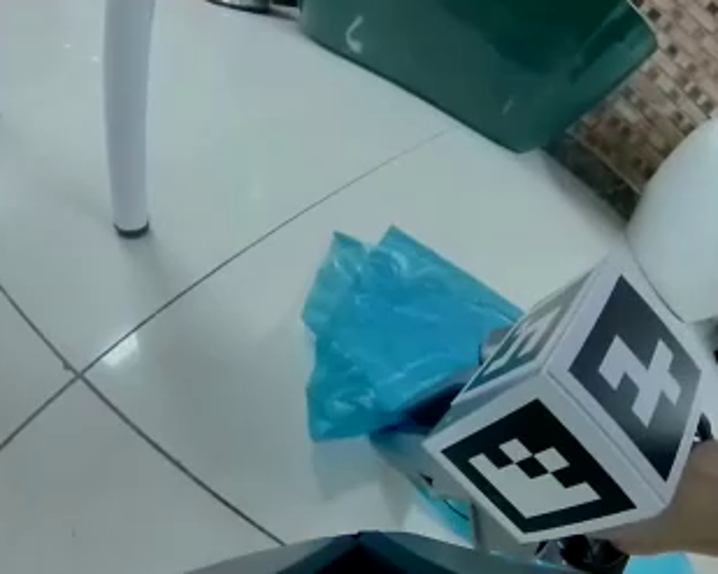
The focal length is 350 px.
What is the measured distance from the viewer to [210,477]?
19.3 centimetres

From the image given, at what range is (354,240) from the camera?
40.5 centimetres

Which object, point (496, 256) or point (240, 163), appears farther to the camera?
point (496, 256)

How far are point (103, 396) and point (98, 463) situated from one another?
4.7cm

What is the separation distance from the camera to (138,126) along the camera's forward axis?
0.223 metres

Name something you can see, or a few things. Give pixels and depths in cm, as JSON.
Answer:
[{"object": "bag", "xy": [389, 328], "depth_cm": 32.9}]

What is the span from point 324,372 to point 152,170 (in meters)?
0.299

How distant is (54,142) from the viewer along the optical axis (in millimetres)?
328

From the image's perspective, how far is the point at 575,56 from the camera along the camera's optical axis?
0.746 metres

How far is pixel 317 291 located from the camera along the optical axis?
13.10 inches

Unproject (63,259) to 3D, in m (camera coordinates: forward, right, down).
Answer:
(0.248, -0.249, -0.032)

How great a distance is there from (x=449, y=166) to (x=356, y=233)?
379 mm

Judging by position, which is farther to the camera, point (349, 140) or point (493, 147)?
point (493, 147)

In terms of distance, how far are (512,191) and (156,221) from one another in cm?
71.9

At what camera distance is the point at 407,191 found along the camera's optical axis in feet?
1.791

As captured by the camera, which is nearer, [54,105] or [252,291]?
[252,291]

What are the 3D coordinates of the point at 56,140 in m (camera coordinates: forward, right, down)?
(0.333, -0.352, -0.188)

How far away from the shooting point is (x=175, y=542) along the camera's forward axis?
6.24 inches
